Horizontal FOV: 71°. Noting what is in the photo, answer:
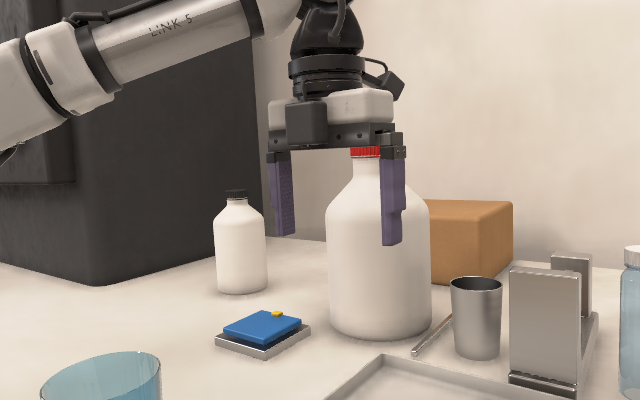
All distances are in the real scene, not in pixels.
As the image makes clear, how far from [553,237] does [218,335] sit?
0.882 meters

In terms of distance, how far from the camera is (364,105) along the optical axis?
0.361 metres

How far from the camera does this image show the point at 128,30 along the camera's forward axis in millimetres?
351

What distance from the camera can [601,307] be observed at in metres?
0.775

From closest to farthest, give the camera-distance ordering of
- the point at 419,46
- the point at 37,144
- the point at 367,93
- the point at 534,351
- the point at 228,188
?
the point at 367,93 < the point at 534,351 < the point at 37,144 < the point at 419,46 < the point at 228,188

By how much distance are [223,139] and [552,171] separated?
0.914 m

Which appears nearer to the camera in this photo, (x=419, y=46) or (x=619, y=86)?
(x=619, y=86)

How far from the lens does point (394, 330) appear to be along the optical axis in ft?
2.211

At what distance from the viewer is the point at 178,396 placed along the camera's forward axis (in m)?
0.560

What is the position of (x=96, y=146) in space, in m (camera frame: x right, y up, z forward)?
(-0.523, 0.125, 1.047)

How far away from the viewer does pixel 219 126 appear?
1.343 metres

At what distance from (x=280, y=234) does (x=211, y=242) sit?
92.7 cm

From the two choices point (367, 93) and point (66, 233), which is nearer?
point (367, 93)

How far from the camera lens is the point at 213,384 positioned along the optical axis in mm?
584

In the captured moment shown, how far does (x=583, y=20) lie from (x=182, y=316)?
1105mm

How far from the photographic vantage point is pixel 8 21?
40.69 inches

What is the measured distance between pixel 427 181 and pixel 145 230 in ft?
2.617

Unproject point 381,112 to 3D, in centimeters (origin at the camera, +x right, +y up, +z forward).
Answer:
(5.2, 7.3, 37.6)

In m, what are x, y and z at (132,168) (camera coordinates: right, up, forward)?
(-0.469, 0.079, 1.119)

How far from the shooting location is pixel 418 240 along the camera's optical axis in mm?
678

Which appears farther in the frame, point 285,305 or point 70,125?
point 70,125

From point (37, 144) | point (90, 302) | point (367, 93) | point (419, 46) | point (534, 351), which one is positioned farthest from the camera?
point (419, 46)

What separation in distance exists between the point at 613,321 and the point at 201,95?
1.107 meters
